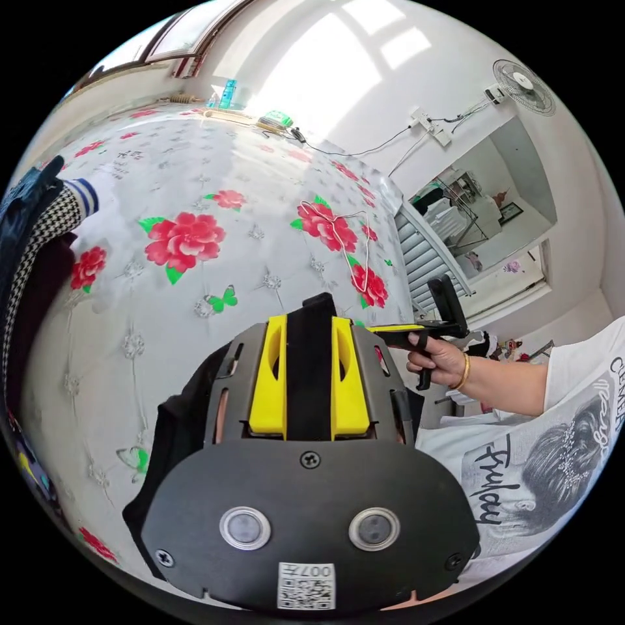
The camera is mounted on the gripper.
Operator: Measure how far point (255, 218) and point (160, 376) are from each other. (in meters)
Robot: ~0.347 meters.
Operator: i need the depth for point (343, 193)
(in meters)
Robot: ~0.663 meters.
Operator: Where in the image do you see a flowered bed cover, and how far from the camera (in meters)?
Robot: (195, 274), 0.243 meters
